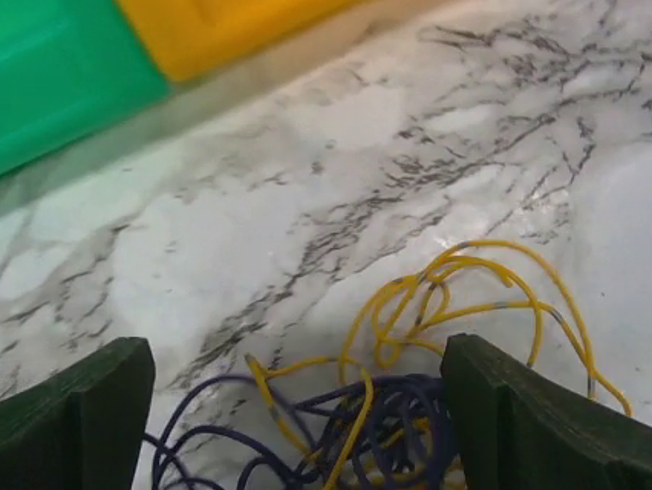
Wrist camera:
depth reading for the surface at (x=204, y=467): 17.2 centimeters
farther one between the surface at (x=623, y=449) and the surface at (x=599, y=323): the surface at (x=599, y=323)
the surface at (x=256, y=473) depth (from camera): 17.0 centimeters
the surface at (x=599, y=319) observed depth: 16.0 centimeters
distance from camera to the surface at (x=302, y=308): 17.3 centimeters
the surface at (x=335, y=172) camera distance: 17.6 centimeters
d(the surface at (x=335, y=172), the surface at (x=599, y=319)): 8.3 centimeters
